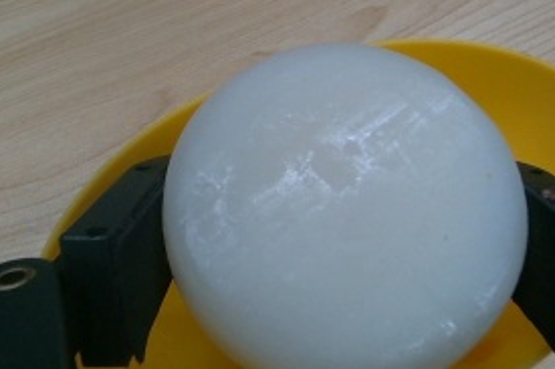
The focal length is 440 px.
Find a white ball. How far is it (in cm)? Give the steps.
Position in the image: (346, 204)
Edges: (218, 343), (465, 97)
Span in the image = √((465 - 218)² + (343 - 97)²) = 349 px
Real span ≈ 5.9 cm
Distance = focal length · real span / span in the image = 440 · 5.9 / 349 = 7.4 cm
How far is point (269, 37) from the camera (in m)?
0.174
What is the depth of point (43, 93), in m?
0.165
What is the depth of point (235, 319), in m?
0.067
